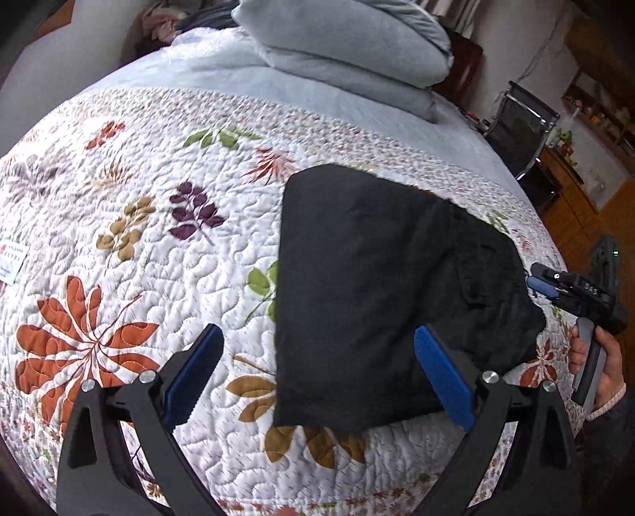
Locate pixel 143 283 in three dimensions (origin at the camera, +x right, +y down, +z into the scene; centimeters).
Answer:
(-15.8, 1.8, 17.9)

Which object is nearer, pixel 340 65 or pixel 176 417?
pixel 176 417

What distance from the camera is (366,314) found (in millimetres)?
152

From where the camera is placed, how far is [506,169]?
2.738 ft

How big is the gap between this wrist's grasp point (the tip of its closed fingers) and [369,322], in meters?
0.038

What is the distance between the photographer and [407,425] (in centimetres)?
17.1

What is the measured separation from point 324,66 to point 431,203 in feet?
2.240

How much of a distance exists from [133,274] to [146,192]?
12.0 centimetres

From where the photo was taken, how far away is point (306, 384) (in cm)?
13.5

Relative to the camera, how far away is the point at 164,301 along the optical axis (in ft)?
0.587

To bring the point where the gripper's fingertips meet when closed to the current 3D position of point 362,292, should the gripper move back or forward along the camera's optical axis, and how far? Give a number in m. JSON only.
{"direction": "forward", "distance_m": 0.031}

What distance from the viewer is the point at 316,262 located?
7.03 inches

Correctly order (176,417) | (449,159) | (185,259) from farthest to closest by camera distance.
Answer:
(449,159) → (185,259) → (176,417)

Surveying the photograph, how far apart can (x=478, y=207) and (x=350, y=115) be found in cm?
39.8

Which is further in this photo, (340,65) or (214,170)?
(340,65)

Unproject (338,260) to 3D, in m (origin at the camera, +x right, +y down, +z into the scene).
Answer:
(0.015, -0.002, 0.176)

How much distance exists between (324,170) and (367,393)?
21.2cm

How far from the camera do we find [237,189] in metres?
0.291

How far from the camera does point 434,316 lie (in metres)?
0.173

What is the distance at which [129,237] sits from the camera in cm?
19.8

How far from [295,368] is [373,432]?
0.098m

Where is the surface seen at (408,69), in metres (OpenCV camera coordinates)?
(0.292, -0.629, 0.563)

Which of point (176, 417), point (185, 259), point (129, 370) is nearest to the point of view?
point (176, 417)

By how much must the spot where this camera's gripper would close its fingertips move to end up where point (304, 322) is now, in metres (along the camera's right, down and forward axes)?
(-0.008, 0.002, 0.021)

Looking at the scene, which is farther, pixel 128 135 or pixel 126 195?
pixel 128 135

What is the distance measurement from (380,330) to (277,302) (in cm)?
7.7

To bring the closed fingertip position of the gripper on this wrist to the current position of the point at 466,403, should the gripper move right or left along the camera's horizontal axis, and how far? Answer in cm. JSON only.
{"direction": "right", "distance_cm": 5.0}
